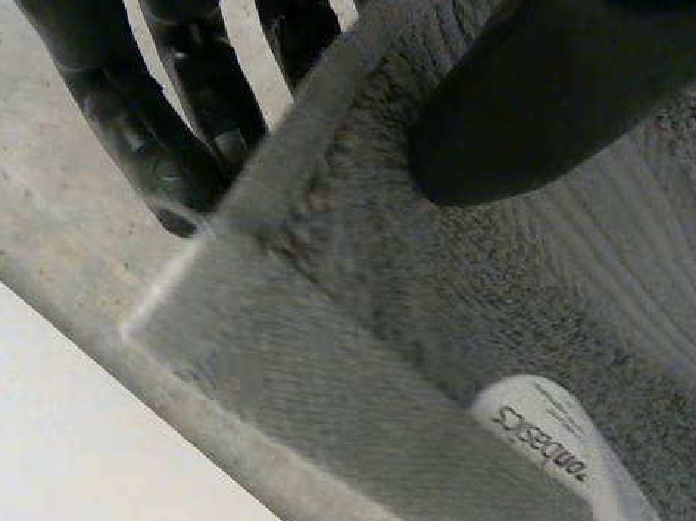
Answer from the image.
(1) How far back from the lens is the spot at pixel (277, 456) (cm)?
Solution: approximately 68.2 cm
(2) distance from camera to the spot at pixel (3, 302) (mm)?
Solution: approximately 674 mm
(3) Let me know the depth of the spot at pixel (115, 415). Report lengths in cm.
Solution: approximately 66.6 cm
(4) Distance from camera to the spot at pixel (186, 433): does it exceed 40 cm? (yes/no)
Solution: yes
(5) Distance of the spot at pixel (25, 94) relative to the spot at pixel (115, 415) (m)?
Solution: approximately 0.394 m
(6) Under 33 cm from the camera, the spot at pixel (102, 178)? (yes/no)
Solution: no
